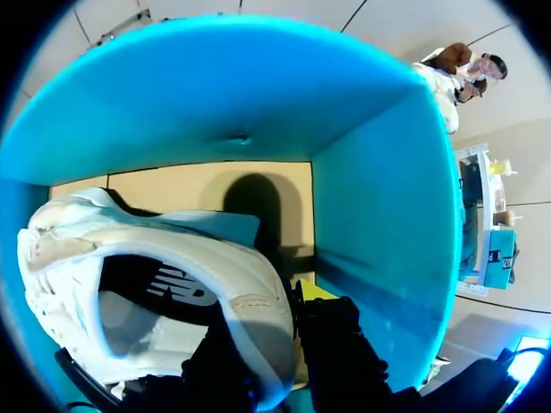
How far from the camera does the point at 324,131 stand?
112 mm

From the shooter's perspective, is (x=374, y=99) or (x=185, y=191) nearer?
(x=374, y=99)

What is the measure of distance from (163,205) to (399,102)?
18.5cm

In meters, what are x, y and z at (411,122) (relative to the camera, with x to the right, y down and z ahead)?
(0.060, -0.039, 0.062)

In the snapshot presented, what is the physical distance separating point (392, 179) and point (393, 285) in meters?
0.055

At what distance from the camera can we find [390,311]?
76 millimetres

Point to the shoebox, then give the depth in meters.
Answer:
(209, 90), 0.064 meters

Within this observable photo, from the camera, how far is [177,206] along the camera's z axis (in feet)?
0.492

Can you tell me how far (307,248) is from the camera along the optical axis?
17.3 centimetres

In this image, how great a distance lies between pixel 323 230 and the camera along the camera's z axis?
158mm

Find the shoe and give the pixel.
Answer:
[95, 232]

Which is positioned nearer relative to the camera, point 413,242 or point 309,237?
point 413,242

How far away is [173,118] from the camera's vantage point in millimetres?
79

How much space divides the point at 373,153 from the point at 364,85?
4.2 centimetres

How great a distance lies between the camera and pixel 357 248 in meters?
0.111

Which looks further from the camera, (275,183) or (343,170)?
(275,183)

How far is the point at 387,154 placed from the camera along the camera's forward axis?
81 millimetres

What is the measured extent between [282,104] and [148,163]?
0.124m

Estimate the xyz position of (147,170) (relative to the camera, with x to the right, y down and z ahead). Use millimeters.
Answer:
(-121, -35, 146)
